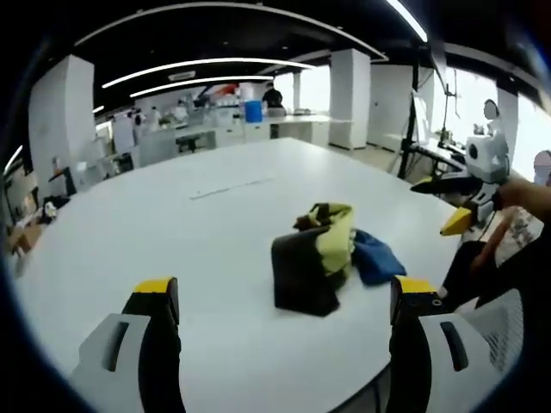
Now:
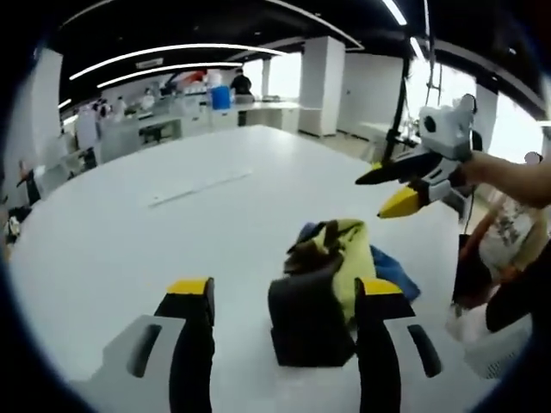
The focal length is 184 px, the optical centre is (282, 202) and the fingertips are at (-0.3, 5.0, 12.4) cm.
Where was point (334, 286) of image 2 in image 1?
[316, 243]
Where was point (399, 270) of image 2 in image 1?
[388, 252]
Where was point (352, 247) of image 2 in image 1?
[338, 222]
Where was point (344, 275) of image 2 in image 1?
[327, 236]
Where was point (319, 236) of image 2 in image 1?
[313, 212]
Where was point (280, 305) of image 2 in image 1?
[277, 255]
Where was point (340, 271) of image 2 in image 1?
[323, 235]
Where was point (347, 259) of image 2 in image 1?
[331, 229]
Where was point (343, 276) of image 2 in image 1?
[324, 238]
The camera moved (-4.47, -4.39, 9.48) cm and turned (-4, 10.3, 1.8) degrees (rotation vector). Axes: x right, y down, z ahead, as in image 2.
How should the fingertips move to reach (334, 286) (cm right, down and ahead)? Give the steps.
In image 1: (316, 243)
Lens distortion: too large to triangulate
Depth ≈ 15.2 cm
Right of the camera ≈ 4.8 cm
Down from the camera ≈ 7.8 cm
From the fingertips = (right, down, depth) − fingertips = (4.8, 7.8, 15.2) − (-0.3, 5.0, 12.4) = (5.1, 2.8, 2.8) cm
Would the fingertips close on that exact spot? no
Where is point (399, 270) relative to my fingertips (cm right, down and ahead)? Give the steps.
In image 1: (388, 252)
Lens distortion: too large to triangulate
Depth ≈ 23.3 cm
Right of the camera ≈ 18.4 cm
Down from the camera ≈ 10.8 cm
From the fingertips = (right, down, depth) − fingertips = (18.4, 10.8, 23.3) − (-0.3, 5.0, 12.4) = (18.7, 5.8, 10.9) cm
Would the fingertips close on that exact spot? no
